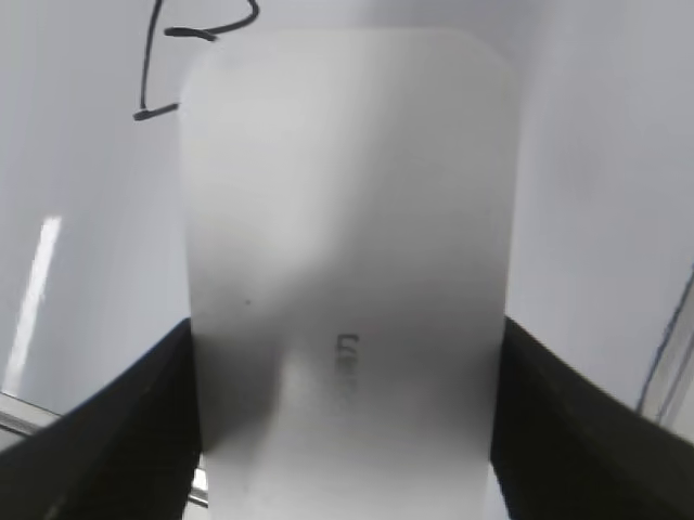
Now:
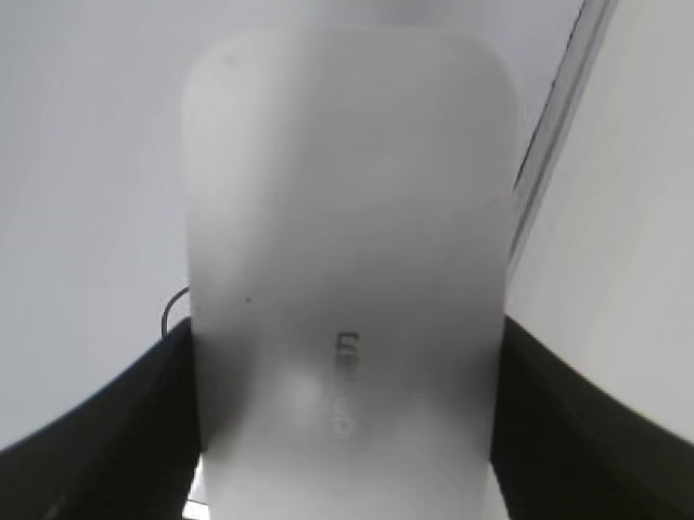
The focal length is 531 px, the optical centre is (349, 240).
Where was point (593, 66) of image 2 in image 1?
out of view
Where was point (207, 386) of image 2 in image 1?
on the gripper
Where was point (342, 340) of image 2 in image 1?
moved
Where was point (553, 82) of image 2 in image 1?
out of view
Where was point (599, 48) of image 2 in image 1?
out of view
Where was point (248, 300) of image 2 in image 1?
moved
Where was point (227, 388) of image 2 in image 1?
moved
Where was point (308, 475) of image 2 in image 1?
out of view
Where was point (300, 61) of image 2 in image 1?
out of view
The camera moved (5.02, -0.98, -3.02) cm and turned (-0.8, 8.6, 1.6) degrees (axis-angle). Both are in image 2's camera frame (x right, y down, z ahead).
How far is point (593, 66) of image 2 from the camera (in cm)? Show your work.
Same point in image 1: out of view, so can't triangulate
Depth by eye ~ 31.2 cm
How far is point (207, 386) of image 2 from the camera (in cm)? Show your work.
Same point in image 1: it moves with the camera, so can't triangulate
Depth by eye ~ 10.8 cm
